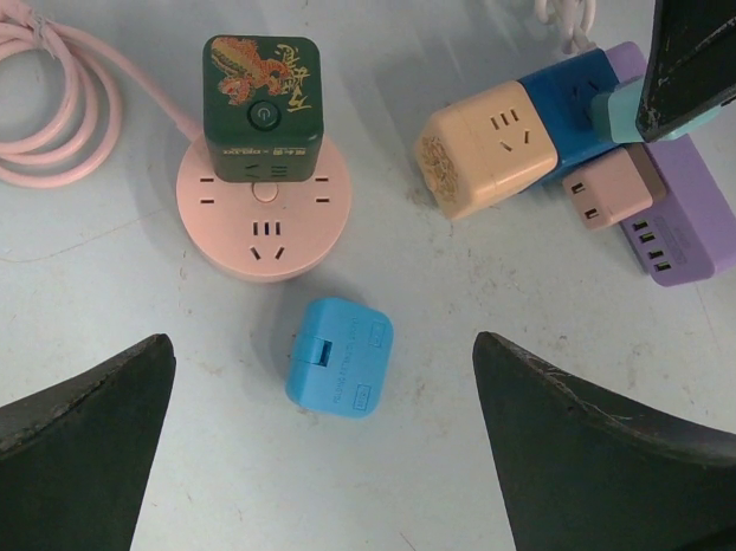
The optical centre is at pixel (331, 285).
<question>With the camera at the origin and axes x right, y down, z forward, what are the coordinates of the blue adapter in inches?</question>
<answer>(0.2, 1.6, 11.4)</answer>
